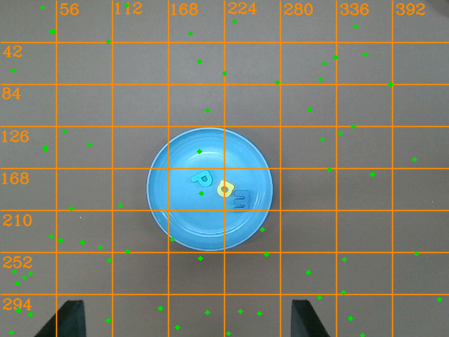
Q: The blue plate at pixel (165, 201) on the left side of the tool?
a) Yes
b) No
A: a
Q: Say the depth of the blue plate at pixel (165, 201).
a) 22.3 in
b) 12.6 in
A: a
